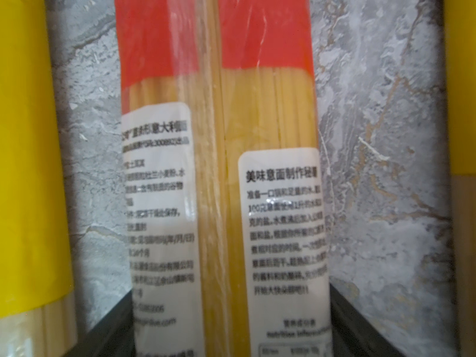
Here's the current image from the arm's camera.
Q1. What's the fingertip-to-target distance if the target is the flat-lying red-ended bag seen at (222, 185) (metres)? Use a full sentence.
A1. The flat-lying red-ended bag seen at (222, 185) lies roughly 0.056 metres from the fingertips.

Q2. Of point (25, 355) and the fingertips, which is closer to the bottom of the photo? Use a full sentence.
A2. Point (25, 355) is closer to the bottom edge than the fingertips.

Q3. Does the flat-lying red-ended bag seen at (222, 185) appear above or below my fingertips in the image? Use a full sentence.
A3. In the image, the flat-lying red-ended bag seen at (222, 185) is above the fingertips.

